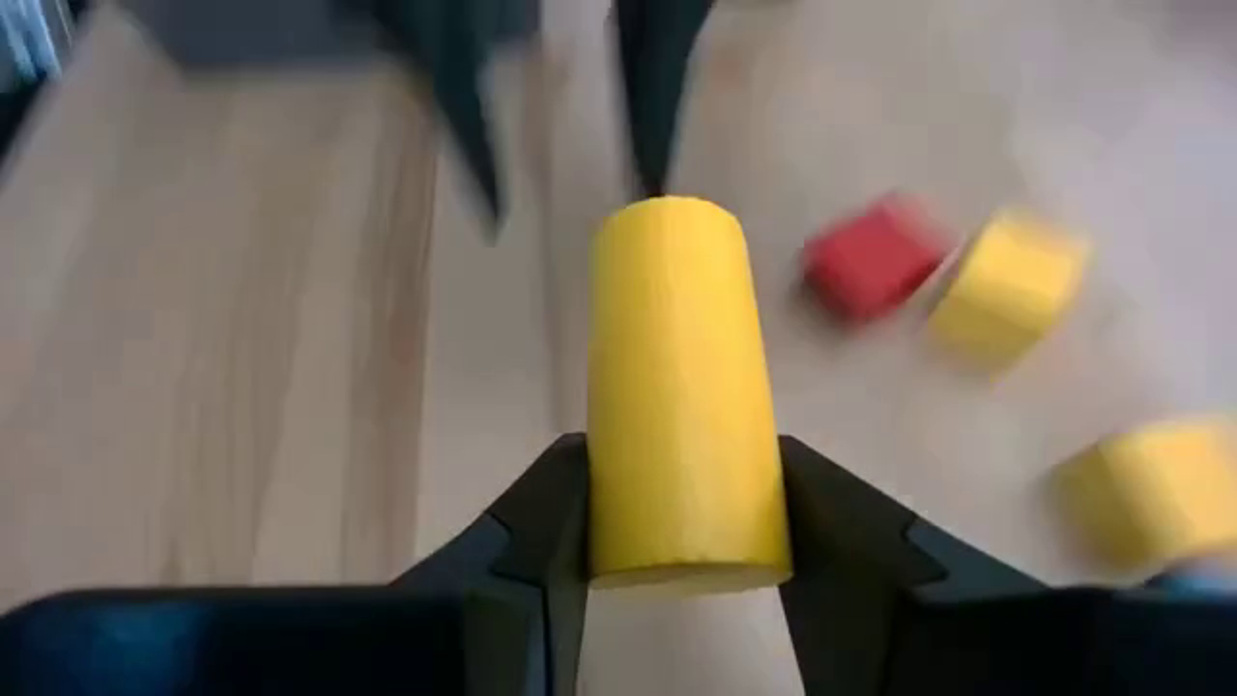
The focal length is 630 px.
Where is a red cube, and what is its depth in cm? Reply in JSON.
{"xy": [874, 254], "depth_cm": 20.2}
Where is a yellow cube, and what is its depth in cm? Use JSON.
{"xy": [1011, 290], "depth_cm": 18.4}
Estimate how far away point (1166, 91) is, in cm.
26.7
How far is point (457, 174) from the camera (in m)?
0.25
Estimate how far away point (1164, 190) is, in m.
0.24
